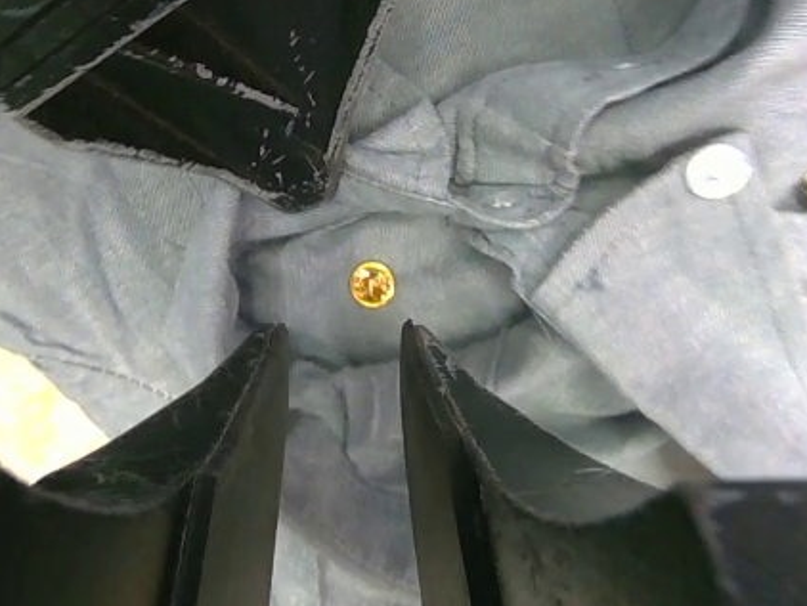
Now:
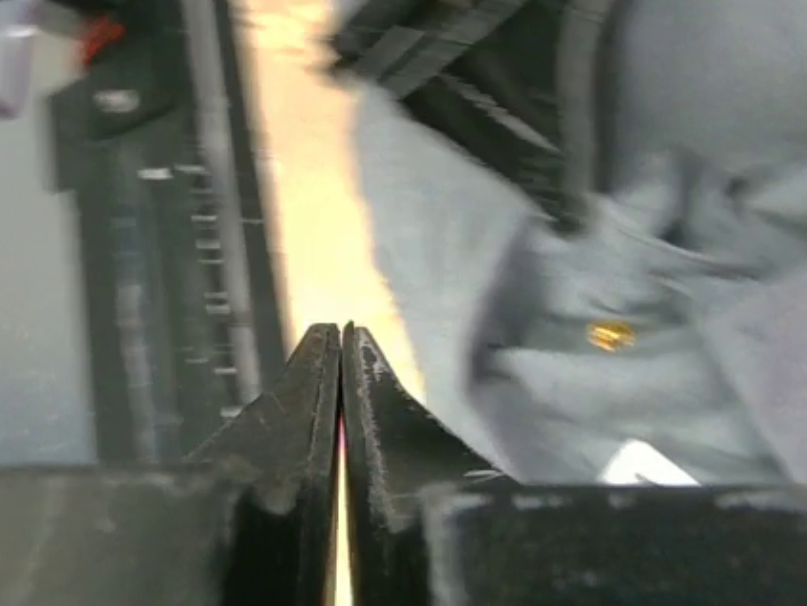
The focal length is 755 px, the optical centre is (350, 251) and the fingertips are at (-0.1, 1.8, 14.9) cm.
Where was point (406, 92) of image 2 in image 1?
[48, 94]
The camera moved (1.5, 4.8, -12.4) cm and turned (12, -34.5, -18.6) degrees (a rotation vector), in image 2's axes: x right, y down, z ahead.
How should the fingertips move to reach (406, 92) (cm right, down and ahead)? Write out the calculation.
Same point in image 1: (48, 94)
Lens distortion: small
With the camera's turn undone = (48, 94) rotated by (-12, 34.5, 18.6) degrees = (552, 249)
Disparity in y = 249 - 92 = 157 px
Pixels from centre = 249 - 251 = -2 px
Depth = (focal length * move down - pixels from centre * move ahead) / disparity = (755 * 4.8 - (-2) * (-12.4)) / 157 = (3624 - 24.8) / 157 = 3599.2 / 157 = 22.9 cm
Right of the camera = (x - centre x) * depth / focal length = (406 - 350) * 22.9 / 755 = 1.7 cm
Down from the camera = (y - centre y) * depth / focal length = (92 - 251) * 22.9 / 755 = -4.8 cm
Offset = (right, down, depth) - fingertips = (1.7, -4.8, 22.9) - (-0.1, 1.8, 14.9) = (1.8, -6.6, 8.0) cm
Between the fingers? no
